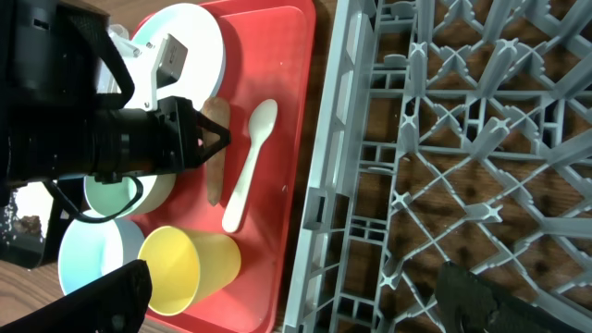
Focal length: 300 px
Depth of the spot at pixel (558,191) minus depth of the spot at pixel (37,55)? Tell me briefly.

by 6.3 cm

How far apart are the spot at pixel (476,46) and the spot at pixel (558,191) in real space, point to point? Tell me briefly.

About 13.6 cm apart.

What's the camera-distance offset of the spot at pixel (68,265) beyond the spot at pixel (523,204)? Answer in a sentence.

It's 15.6 cm deeper.

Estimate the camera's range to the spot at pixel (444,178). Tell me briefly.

25.7 cm.

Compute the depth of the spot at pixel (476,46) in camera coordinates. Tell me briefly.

Depth: 26.2 cm.

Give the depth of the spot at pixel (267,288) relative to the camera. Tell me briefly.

31.2 cm or so.

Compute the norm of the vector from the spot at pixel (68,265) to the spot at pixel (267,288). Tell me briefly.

27.9 cm

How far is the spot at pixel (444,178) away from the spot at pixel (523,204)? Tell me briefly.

Somewhere around 5.9 cm.

